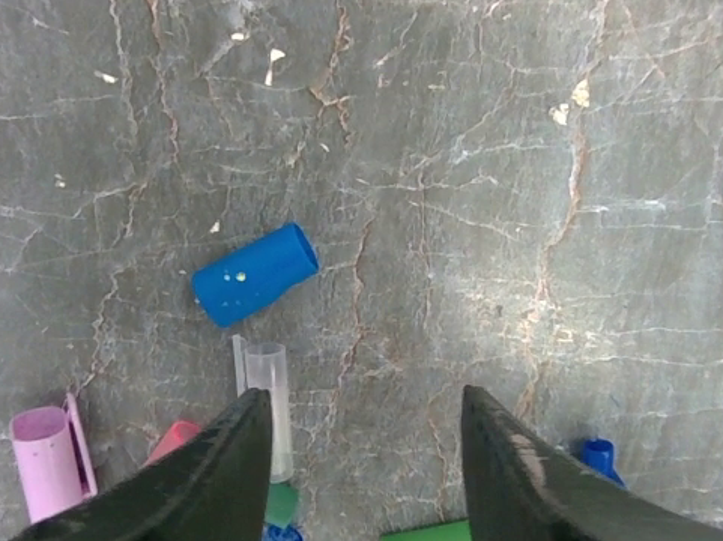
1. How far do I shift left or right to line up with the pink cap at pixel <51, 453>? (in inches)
Left by 3.3in
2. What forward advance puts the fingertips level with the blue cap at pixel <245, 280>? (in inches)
1.4in
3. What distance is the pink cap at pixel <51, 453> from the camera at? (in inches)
6.8in
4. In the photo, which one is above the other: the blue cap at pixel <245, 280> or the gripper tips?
The blue cap at pixel <245, 280>
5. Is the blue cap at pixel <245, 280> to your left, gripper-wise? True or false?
True
